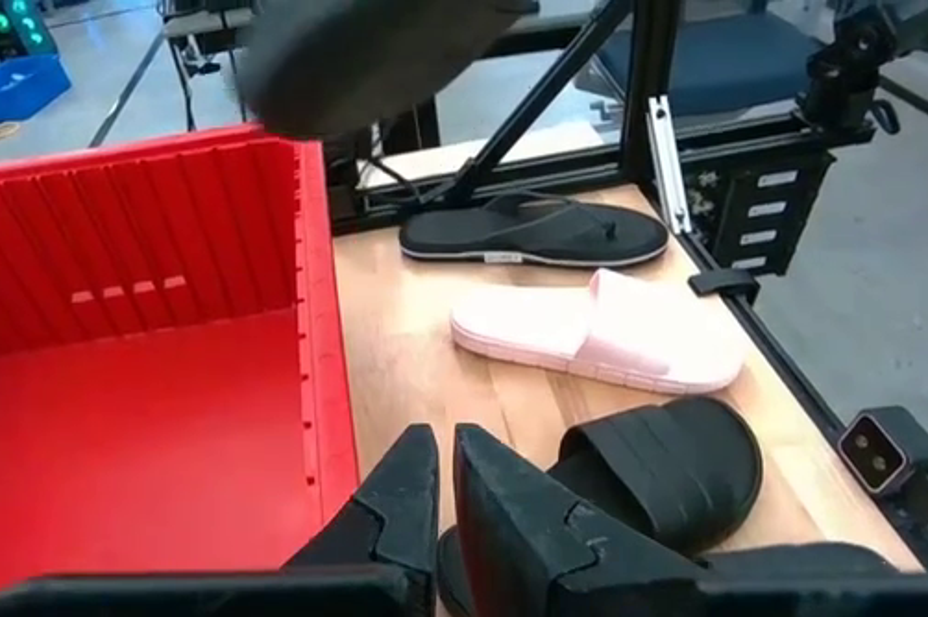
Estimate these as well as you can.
Q: Vertically in the image, from the flip-flop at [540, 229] to the pale pink slide: up or down?
A: down
Q: State which way the pale pink slide must move sideways for it to be horizontally centred in the photo.
A: left
Q: Is the pale pink slide under 6.2 centimeters wide? Yes or no?
A: no
